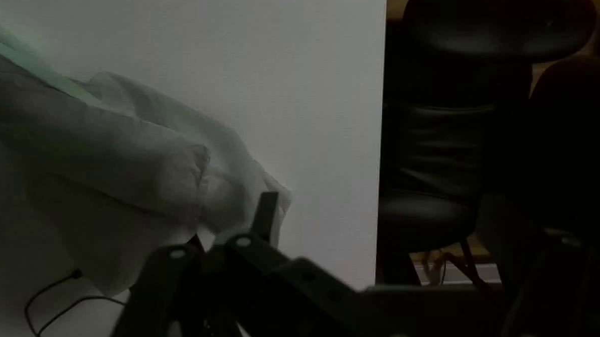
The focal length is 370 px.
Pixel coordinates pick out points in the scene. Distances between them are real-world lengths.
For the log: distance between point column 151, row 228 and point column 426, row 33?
53 centimeters

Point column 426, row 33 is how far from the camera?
63 centimeters

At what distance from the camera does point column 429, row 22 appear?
62 centimeters

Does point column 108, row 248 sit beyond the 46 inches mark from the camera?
no

